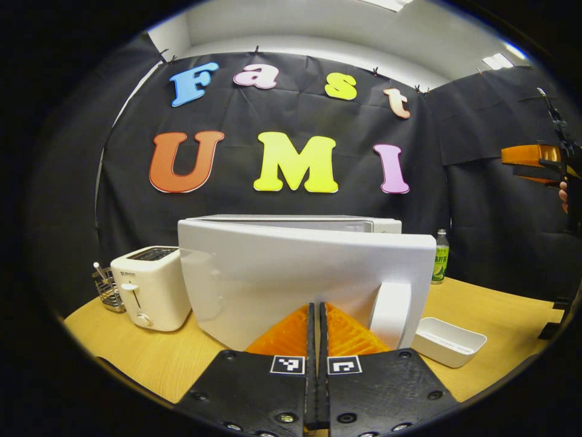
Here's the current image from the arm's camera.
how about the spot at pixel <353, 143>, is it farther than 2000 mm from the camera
no
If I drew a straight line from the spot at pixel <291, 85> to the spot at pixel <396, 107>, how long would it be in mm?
634 mm
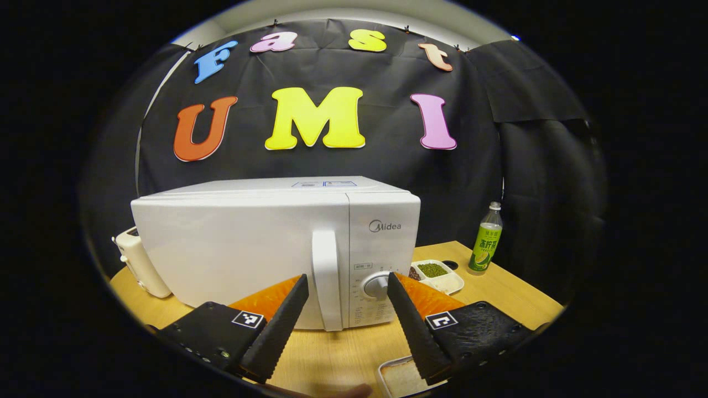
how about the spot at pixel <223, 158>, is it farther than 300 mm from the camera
yes
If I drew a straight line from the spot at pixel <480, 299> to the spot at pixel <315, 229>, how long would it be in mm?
365 mm
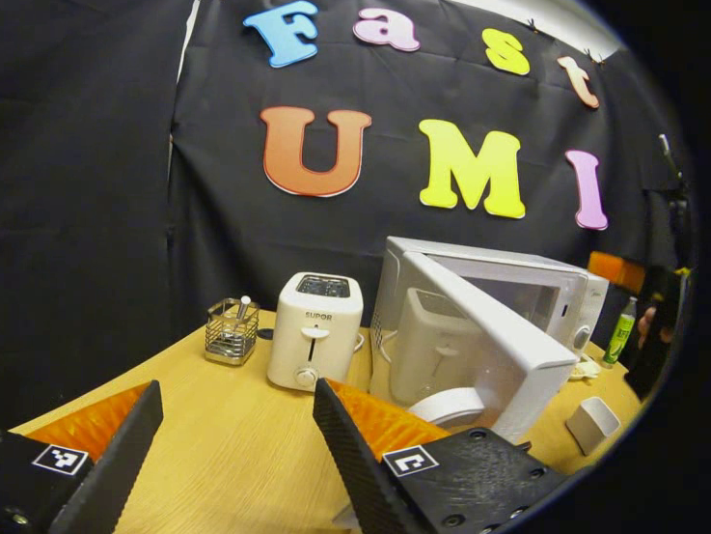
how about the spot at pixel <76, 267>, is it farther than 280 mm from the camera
yes
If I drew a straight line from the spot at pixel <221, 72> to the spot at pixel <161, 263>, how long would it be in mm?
703 mm
